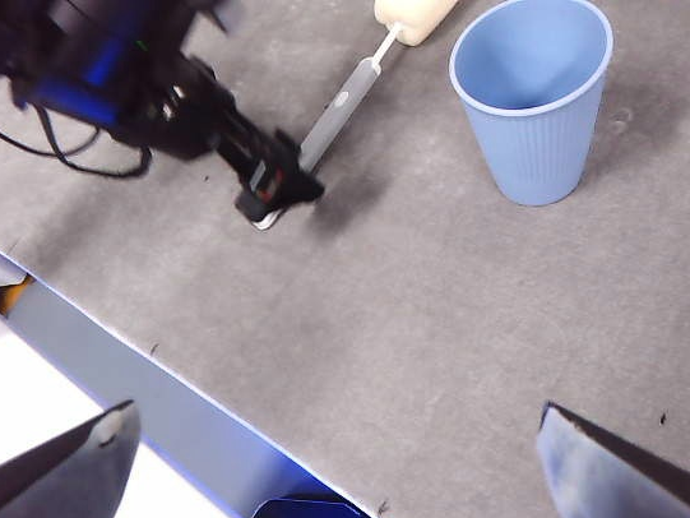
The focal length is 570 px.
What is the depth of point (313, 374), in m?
0.39
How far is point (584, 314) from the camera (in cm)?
34.8
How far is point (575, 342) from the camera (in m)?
0.34
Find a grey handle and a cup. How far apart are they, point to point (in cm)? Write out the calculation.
Grey handle: pixel (365, 75), depth ≈ 46.1 cm
Cup: pixel (529, 60), depth ≈ 35.0 cm
Offset in the image plane ≈ 10.2 cm
Depth offset = 46.1 - 35.0 = 11.1 cm
Distance = √(offset in the image plane² + depth offset²) = √(10.2² + 11.1²) = 15.1 cm
